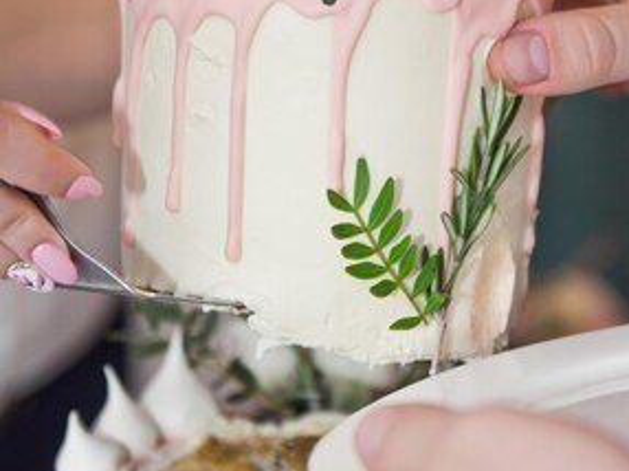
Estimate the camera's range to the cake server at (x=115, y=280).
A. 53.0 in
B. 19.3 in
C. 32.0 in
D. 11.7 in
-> C
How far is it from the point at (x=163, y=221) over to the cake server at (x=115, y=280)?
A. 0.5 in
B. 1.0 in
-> B
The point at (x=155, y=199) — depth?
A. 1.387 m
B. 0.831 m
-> B
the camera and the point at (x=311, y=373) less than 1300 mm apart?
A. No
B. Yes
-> B
